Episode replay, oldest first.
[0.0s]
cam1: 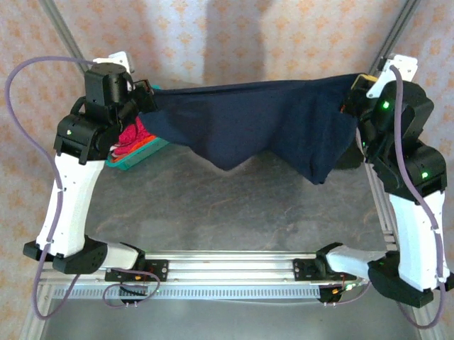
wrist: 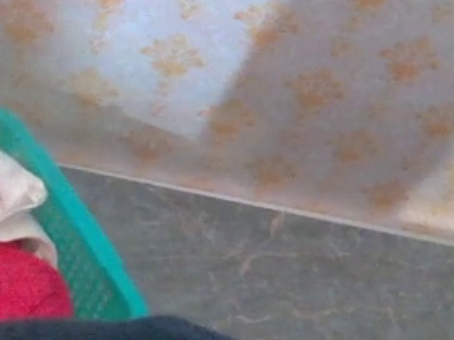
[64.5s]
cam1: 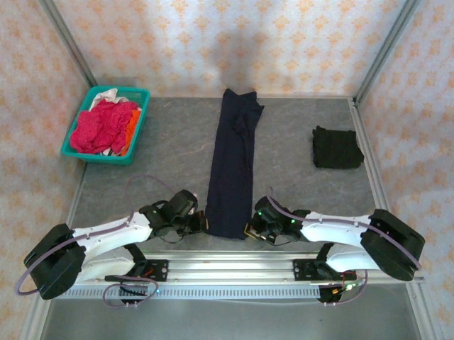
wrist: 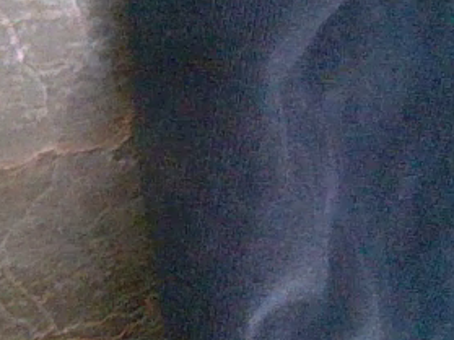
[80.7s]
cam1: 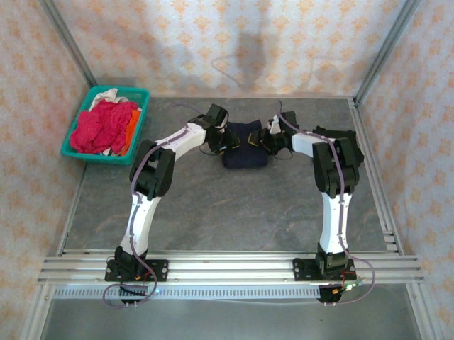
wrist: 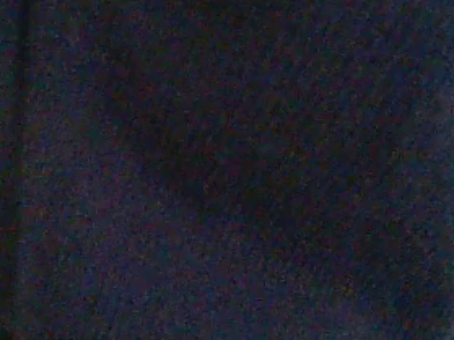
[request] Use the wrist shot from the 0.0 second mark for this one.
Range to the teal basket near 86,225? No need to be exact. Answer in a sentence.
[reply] The camera sees the teal basket near 86,225 at a depth of 526 mm.
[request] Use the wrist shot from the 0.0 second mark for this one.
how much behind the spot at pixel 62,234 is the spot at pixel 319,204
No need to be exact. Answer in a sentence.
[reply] Depth-wise, the spot at pixel 319,204 exceeds the spot at pixel 62,234 by 216 mm.
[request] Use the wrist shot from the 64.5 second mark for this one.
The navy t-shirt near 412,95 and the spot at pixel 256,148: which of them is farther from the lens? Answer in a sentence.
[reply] Of the navy t-shirt near 412,95 and the spot at pixel 256,148, the more distant from the viewpoint is the navy t-shirt near 412,95.
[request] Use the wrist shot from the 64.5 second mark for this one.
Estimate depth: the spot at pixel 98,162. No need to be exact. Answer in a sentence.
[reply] The distance from the camera to the spot at pixel 98,162 is 97 mm.
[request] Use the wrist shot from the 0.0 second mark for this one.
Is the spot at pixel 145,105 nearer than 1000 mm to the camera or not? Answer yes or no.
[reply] yes
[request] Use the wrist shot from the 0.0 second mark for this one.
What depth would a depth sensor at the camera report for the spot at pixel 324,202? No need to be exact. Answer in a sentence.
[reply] The spot at pixel 324,202 has a depth from the camera of 755 mm.
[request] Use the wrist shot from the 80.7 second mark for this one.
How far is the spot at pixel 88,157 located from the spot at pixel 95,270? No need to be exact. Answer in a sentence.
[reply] The spot at pixel 95,270 lies at a distance from the spot at pixel 88,157 of about 12 mm.
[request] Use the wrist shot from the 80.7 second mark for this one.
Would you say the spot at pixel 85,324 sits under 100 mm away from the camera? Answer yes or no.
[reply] yes
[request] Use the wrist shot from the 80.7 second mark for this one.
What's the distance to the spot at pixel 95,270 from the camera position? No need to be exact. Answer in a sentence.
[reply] The spot at pixel 95,270 is at a depth of 65 mm.
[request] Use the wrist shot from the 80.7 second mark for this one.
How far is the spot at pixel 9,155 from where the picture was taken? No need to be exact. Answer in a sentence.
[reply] The spot at pixel 9,155 is at a depth of 71 mm.
